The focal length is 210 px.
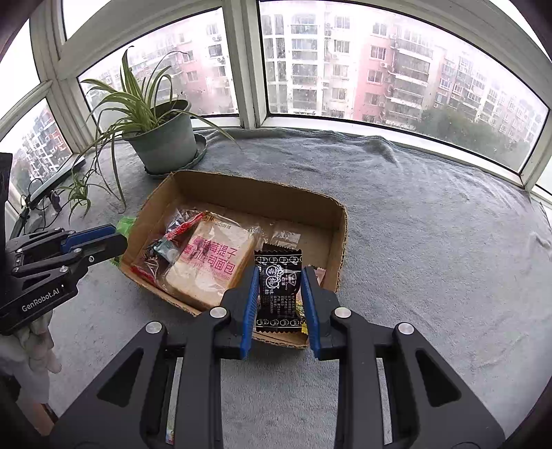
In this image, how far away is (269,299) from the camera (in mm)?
114

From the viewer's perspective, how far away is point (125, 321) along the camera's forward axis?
21.7 centimetres

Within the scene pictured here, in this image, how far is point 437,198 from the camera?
314 millimetres

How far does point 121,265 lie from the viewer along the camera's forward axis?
0.707ft

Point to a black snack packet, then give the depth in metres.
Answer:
(278, 276), 0.117 metres

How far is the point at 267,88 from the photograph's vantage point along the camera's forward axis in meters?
0.419

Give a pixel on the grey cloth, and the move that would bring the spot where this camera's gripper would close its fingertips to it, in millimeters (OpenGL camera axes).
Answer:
(431, 225), offset (254, 26, -152)

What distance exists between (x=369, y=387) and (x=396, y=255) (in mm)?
259

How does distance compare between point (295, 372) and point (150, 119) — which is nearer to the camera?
point (295, 372)

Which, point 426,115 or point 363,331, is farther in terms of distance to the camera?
point 426,115

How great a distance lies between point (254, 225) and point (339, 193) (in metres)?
0.146

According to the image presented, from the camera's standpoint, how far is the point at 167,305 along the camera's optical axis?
0.235 metres

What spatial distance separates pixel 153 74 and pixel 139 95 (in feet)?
0.726

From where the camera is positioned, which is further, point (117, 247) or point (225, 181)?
point (225, 181)

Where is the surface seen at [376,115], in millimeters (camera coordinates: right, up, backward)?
(229, 236, -408)

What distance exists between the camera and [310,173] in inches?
14.34

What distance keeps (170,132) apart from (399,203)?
16.32 inches

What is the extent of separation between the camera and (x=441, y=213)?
0.293m

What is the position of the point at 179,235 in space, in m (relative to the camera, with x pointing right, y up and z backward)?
(-0.125, -0.022, -0.253)
